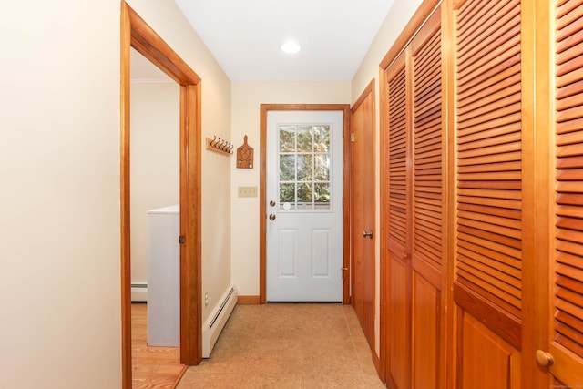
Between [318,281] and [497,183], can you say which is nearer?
[497,183]

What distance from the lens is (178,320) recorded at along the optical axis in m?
2.32

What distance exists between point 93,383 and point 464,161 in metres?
1.50

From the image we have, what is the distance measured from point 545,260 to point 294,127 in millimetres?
2740

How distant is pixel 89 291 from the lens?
1040 millimetres

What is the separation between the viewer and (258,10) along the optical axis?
1.89 m

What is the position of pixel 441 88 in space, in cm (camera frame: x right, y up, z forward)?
(59, 42, 120)

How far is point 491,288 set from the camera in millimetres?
894

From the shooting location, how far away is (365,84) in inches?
98.9

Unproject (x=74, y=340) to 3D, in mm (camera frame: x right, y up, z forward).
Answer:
(-697, -467, 973)

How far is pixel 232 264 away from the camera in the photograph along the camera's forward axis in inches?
126

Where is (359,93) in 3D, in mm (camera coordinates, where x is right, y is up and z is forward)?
(619, 923, 2770)

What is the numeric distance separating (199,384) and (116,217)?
4.49ft

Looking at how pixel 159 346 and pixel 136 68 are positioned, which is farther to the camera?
pixel 136 68

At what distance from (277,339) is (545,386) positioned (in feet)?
6.74

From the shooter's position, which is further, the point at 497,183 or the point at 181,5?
the point at 181,5

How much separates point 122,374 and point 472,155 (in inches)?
61.6

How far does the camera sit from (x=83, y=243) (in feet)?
3.32

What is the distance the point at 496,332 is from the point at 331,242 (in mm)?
2363

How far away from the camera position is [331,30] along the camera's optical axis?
2131 millimetres

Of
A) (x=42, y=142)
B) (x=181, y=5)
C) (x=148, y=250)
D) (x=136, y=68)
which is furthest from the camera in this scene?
(x=136, y=68)

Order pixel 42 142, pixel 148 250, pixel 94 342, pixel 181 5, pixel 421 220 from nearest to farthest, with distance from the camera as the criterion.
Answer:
pixel 42 142 → pixel 94 342 → pixel 421 220 → pixel 181 5 → pixel 148 250

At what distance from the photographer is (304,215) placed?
3240 millimetres
